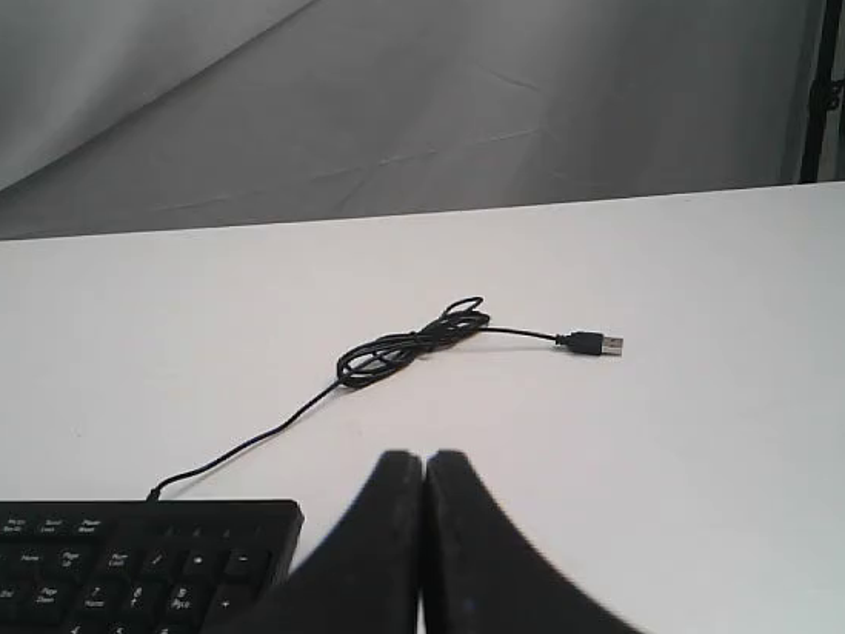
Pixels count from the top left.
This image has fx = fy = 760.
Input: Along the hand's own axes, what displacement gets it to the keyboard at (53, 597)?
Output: Move the gripper 0.152 m left, 0.145 m down and 0.166 m forward.
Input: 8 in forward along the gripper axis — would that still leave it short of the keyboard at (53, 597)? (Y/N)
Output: N.
